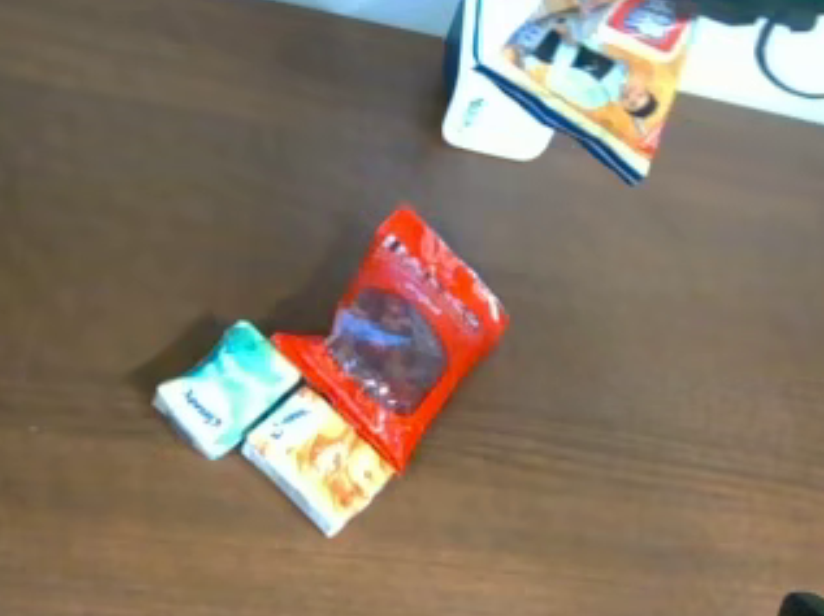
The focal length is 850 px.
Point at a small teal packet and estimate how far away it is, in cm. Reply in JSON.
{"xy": [222, 396], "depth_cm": 48.7}
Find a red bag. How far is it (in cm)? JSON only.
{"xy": [419, 315], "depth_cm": 54.7}
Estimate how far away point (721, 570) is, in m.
0.55
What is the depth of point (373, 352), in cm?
52.1
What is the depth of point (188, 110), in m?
0.64
